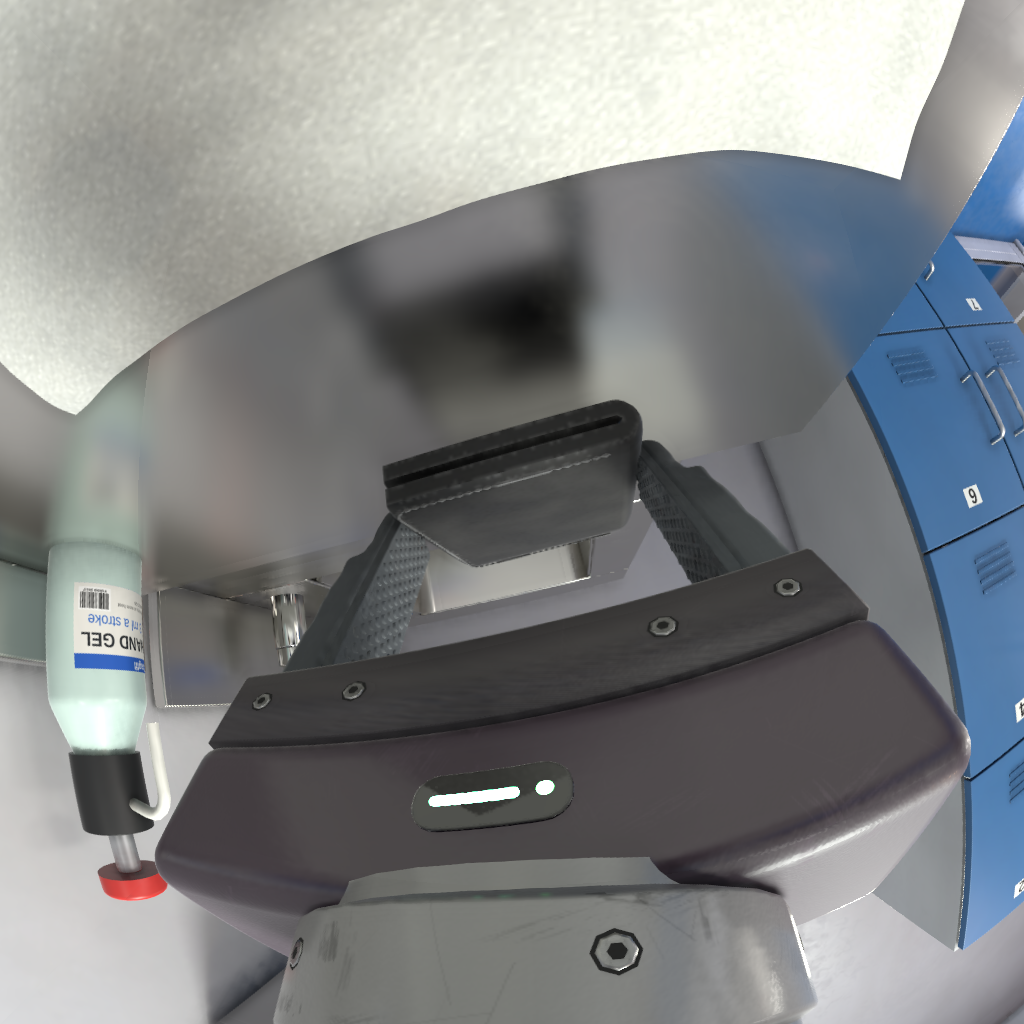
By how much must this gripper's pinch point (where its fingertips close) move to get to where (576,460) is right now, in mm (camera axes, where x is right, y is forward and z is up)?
(15, -39, 12)

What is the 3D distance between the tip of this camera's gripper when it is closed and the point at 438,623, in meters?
0.823

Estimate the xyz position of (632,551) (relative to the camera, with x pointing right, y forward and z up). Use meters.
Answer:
(0.170, 0.657, -0.056)

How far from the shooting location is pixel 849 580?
0.702 meters

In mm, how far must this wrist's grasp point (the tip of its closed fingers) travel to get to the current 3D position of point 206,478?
148

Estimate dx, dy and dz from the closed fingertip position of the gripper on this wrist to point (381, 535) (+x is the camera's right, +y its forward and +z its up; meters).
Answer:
(-0.052, -0.022, -0.012)

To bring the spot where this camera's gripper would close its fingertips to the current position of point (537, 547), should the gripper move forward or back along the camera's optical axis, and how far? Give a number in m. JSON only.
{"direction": "forward", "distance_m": 0.052}

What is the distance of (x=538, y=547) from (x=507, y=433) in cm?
9.9

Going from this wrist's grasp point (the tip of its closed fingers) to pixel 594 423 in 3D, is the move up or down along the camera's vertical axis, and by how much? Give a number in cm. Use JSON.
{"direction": "up", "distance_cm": 2.4}

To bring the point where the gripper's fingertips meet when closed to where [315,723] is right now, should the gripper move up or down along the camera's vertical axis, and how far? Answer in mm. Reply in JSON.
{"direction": "down", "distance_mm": 38}

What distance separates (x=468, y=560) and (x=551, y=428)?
104 mm

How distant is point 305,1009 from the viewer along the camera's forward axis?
0.072ft

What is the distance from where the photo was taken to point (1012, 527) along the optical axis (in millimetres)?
457

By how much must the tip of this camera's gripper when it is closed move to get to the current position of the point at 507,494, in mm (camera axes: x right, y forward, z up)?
(-7, -25, 2)

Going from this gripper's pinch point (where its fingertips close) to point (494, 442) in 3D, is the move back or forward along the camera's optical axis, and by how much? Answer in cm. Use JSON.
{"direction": "back", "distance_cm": 3.6}

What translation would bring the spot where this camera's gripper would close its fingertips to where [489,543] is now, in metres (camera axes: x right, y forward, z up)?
(-0.016, 0.026, -0.018)

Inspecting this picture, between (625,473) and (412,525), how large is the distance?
78 mm

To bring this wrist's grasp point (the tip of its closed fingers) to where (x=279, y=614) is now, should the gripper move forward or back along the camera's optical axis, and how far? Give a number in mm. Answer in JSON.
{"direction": "forward", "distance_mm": 296}

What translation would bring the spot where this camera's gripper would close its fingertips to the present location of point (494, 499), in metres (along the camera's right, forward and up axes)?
(-0.011, -0.024, 0.000)

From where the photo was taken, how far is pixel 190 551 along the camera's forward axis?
265 millimetres
